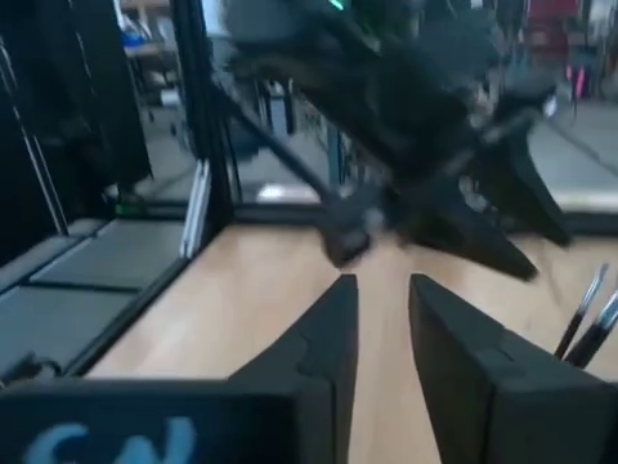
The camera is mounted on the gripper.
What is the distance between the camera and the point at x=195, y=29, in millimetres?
Somewhere near 632 millimetres.

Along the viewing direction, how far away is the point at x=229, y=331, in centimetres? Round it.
About 50 centimetres.

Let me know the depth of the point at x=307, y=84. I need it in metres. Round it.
Maybe 0.25 metres.

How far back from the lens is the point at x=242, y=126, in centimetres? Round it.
Maybe 72 centimetres.

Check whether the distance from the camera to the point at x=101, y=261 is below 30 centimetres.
nope

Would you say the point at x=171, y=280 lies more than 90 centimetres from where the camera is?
nope

